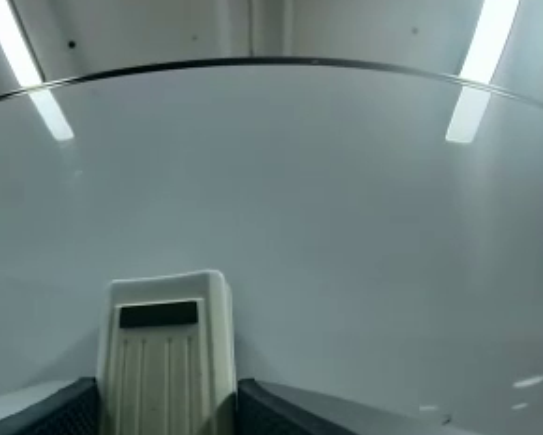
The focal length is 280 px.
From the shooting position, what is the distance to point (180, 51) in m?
1.941

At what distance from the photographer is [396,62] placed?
7.286ft

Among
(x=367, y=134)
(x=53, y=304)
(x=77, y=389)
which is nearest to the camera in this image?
(x=77, y=389)

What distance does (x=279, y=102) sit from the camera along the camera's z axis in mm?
294

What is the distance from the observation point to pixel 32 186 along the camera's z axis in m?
0.202

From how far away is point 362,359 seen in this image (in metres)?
0.141

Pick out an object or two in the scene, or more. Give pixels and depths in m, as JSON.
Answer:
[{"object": "eraser", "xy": [167, 417], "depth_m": 0.076}]

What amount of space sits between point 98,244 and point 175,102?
19.6cm

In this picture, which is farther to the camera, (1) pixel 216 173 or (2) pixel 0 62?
(2) pixel 0 62

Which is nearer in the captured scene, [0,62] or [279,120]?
[279,120]

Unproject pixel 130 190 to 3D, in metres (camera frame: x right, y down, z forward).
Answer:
(-0.110, -0.023, 0.204)

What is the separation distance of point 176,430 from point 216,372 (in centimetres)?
2.4

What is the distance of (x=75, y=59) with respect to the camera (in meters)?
1.746

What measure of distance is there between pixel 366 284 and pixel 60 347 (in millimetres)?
183

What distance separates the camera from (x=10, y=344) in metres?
0.114

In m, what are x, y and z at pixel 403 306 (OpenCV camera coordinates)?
(0.077, 0.049, 0.162)

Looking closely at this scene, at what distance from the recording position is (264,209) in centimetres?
19.8

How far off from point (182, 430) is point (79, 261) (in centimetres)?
13.8
